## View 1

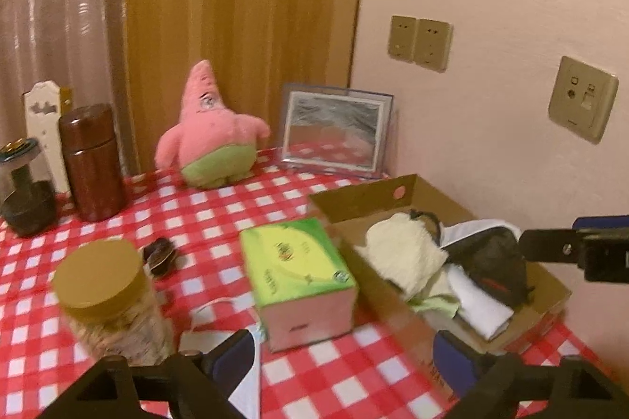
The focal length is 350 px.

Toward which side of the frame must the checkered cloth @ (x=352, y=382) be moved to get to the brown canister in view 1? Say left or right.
left
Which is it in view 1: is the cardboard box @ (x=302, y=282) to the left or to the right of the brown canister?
right
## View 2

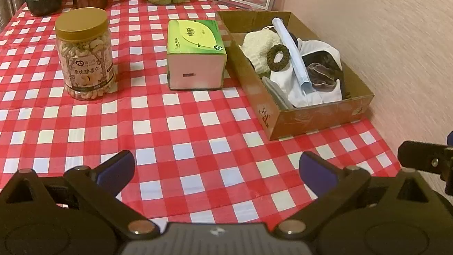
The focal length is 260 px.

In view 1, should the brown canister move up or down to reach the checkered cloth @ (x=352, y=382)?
down
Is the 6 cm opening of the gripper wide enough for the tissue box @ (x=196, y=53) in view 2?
Nope
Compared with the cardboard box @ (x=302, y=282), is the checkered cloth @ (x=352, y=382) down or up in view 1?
down
